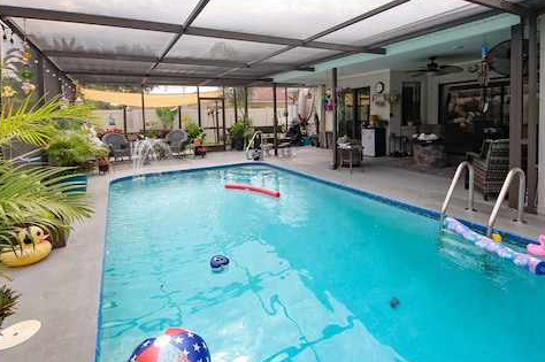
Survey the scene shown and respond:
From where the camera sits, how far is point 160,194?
8.43 m

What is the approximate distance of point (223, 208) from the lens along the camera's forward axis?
23.6 ft

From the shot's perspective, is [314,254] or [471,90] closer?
[314,254]

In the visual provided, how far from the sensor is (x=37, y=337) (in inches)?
106

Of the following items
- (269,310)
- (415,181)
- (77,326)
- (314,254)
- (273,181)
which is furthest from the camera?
(273,181)

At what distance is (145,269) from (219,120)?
45.6 ft

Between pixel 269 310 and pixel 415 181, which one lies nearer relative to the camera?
pixel 269 310

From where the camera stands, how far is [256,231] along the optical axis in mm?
5948

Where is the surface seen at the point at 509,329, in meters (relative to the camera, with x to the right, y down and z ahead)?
(2.17, 1.35, 3.32)

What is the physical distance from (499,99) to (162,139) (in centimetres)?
1163

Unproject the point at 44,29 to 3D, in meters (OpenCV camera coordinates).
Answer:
(-3.84, -2.56, 6.21)

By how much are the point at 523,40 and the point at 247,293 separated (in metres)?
5.46

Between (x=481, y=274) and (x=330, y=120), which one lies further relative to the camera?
(x=330, y=120)

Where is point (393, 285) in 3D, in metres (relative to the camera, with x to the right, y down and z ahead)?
(1.36, 1.17, 4.11)

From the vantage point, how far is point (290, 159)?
40.9 feet

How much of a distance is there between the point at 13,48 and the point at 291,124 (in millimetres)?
13894

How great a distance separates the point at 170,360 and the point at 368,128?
11.7 meters

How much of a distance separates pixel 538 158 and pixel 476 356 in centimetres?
383

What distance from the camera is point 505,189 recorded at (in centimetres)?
424

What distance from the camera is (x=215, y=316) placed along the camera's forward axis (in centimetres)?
358

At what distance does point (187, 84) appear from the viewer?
13934 mm

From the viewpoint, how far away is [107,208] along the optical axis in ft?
22.1

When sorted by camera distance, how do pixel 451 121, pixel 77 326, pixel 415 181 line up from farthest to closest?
1. pixel 451 121
2. pixel 415 181
3. pixel 77 326
